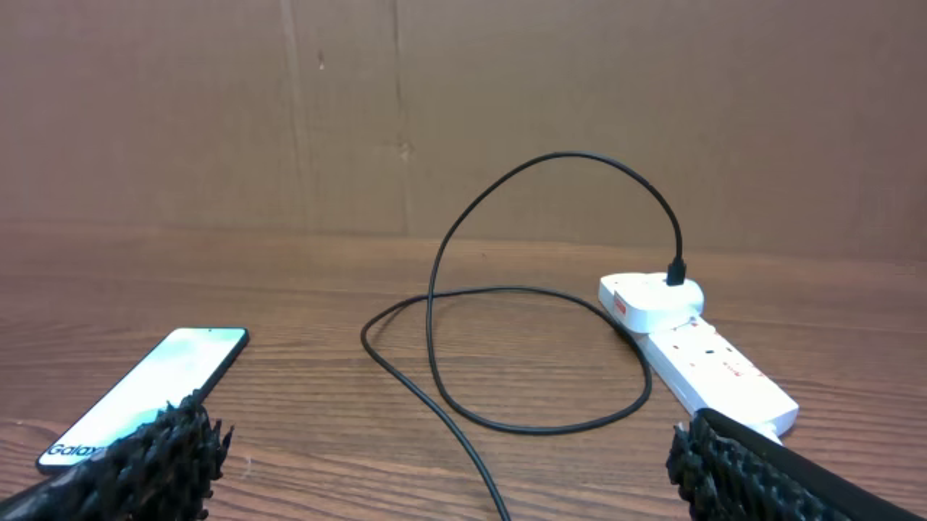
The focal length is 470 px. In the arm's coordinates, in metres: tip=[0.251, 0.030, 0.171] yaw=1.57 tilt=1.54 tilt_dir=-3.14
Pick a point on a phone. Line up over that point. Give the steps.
Phone: pixel (181, 368)
Where the gripper would land: below the picture
Offset right in the picture ≈ -0.236 m
Offset up in the picture ≈ 0.236 m
Picture right, in the arm's axes = (cos(yaw), sin(yaw)) = (cos(1.57), sin(1.57)) = (0.001, 1.000)
Picture up, in the arm's axes = (-sin(yaw), cos(yaw)) = (-1.000, 0.001)
Move = offset right × picture right + offset up × picture up = -0.236 × (0.001, 1.000) + 0.236 × (-1.000, 0.001) = (-0.236, -0.236) m
New position = tip + move = (0.251, 0.030) + (-0.236, -0.236) = (0.015, -0.206) m
Length of the move = √((-0.236)² + (-0.236)²) = 0.334 m
Lined up before moving (within 0.02 m)? 0.334 ≥ 0.02, so no
